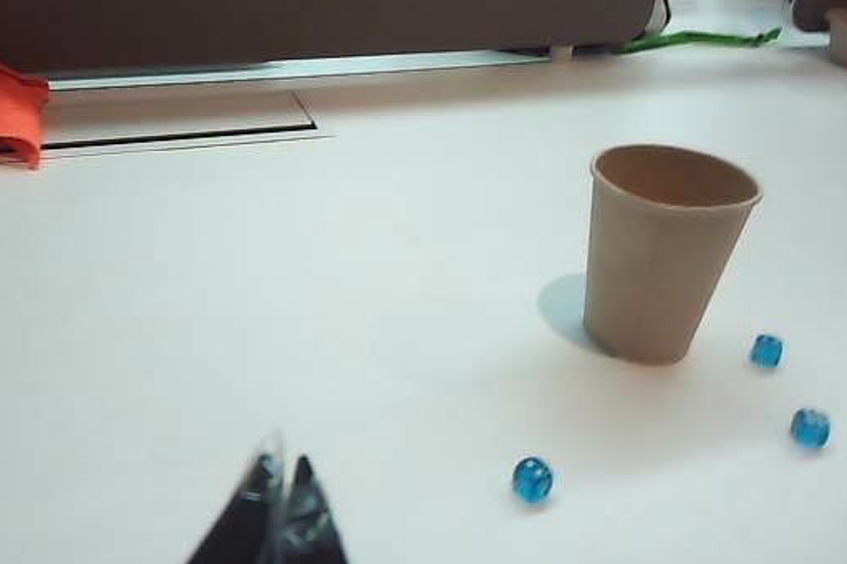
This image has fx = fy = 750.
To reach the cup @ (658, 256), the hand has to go right.
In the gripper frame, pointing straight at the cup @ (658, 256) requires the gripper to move down.
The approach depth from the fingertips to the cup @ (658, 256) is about 0.22 m.
